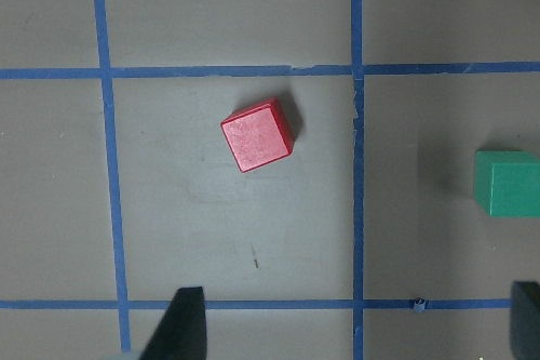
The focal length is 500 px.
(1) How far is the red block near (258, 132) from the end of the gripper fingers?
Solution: Around 286 mm to the red block near (258, 132).
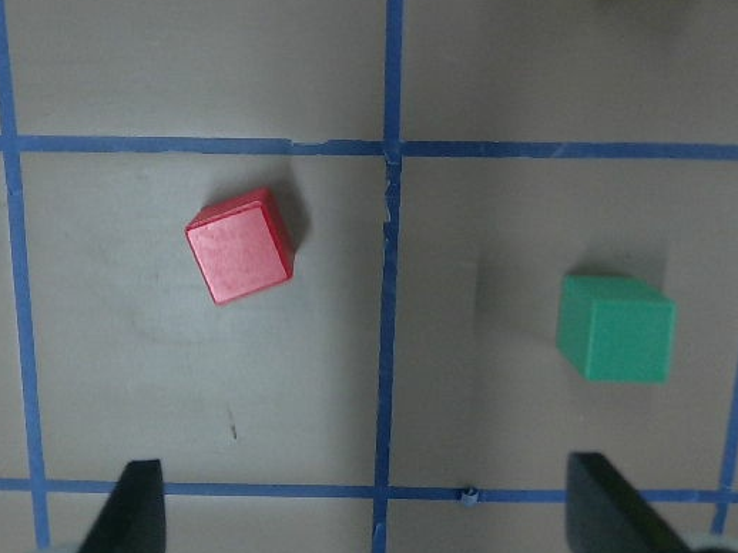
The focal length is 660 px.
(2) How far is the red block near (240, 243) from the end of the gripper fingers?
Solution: Around 230 mm to the red block near (240, 243).
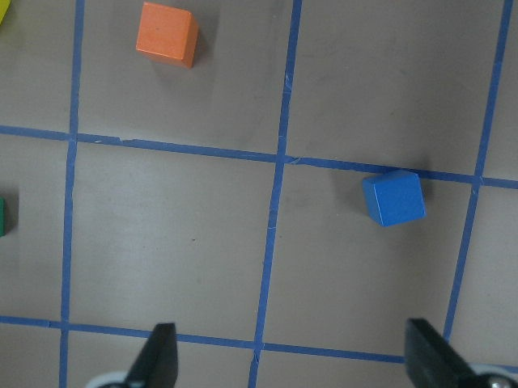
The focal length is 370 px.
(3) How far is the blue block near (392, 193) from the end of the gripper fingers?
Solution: Around 275 mm to the blue block near (392, 193).
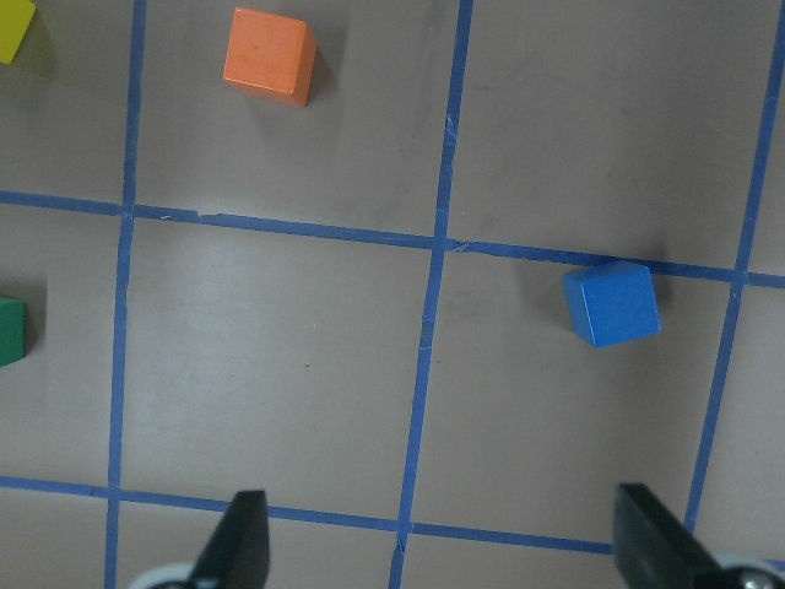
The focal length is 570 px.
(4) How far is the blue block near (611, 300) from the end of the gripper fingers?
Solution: Around 278 mm to the blue block near (611, 300).
